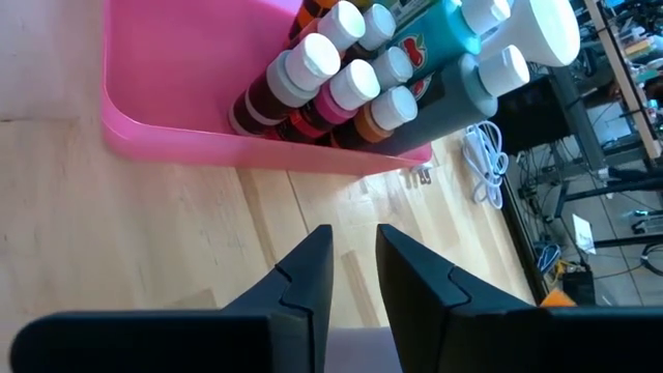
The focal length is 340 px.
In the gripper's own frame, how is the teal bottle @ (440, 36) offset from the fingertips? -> right by 2.7 in; up by 2.8 in; forward by 6.6 in
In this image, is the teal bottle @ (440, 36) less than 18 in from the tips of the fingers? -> yes
